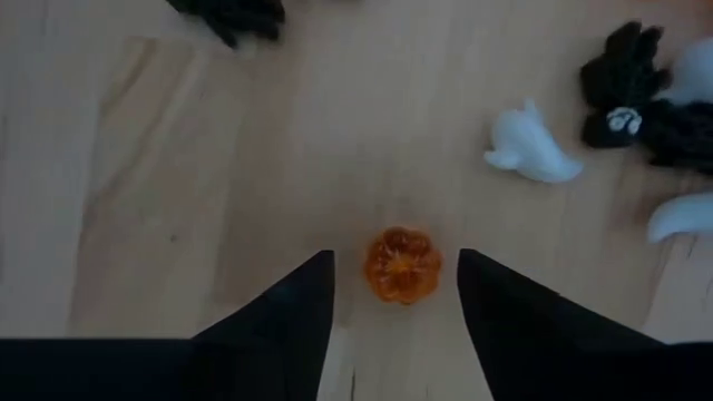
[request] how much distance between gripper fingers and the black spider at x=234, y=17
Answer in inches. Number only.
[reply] 3.3
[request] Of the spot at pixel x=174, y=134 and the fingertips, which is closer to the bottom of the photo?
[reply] the fingertips
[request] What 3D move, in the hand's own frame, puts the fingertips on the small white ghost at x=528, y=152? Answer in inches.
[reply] 1.5 to the right, 1.3 up and 0.3 forward
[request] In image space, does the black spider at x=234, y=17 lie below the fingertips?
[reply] no
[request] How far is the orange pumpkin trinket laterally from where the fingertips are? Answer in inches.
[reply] 0.1 to the right
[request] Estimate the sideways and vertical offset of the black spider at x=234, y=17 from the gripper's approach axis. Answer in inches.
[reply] 1.8 to the left and 2.7 up
